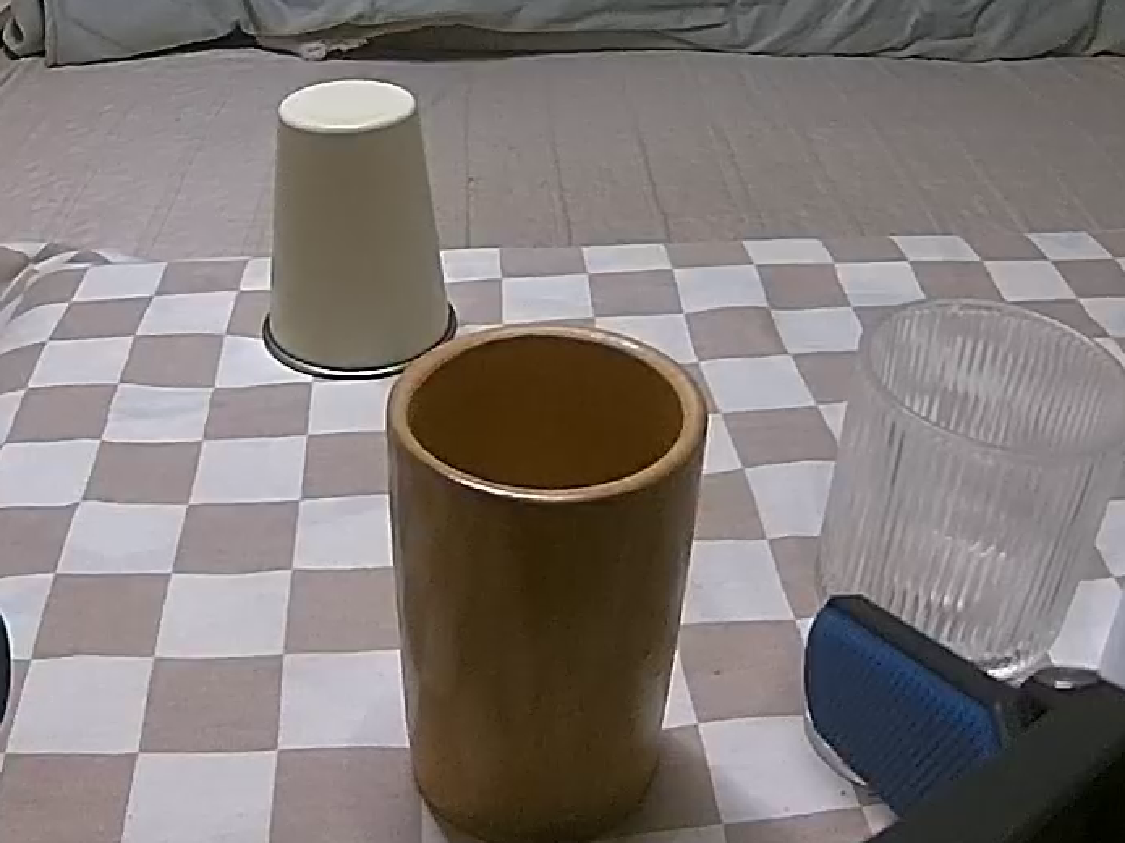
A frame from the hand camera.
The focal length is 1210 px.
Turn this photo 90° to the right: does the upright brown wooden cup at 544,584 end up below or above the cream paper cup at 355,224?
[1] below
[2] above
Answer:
[1]
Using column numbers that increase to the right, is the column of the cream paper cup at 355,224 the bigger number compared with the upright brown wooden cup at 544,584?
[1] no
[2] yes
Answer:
[1]
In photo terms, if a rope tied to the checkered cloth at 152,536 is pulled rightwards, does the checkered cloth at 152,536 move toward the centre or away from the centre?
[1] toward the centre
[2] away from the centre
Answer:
[1]
